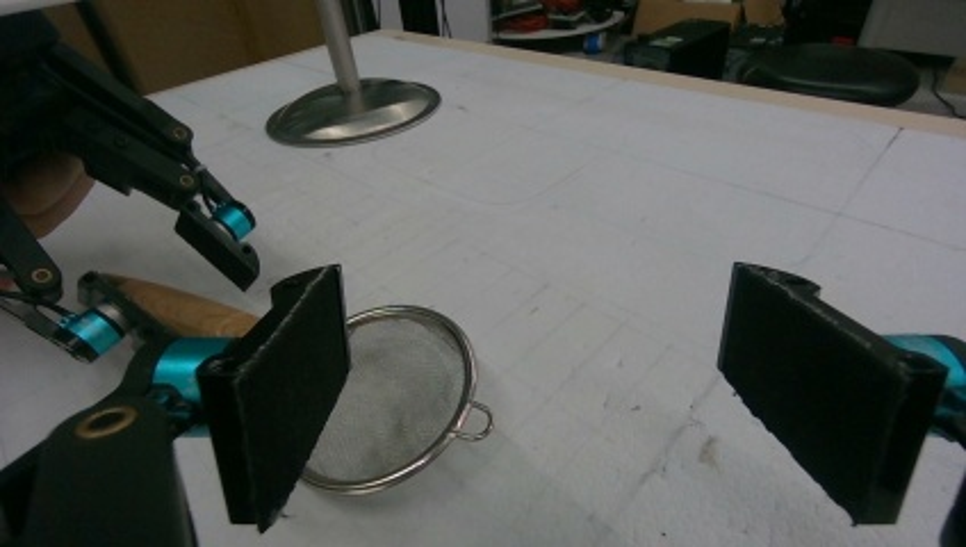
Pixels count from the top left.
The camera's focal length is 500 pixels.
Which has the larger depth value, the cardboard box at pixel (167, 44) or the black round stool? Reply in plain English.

Comparing the cardboard box at pixel (167, 44) with the black round stool, the object at greater depth is the cardboard box.

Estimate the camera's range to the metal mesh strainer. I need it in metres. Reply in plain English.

The metal mesh strainer has a depth from the camera of 0.182 meters.

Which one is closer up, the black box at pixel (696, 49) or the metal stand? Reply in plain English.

Of the black box at pixel (696, 49) and the metal stand, nearest the camera position is the metal stand.

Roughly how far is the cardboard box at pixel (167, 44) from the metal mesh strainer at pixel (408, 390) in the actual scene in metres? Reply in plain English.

The real-world distance between the cardboard box at pixel (167, 44) and the metal mesh strainer at pixel (408, 390) is approximately 1.892 meters.

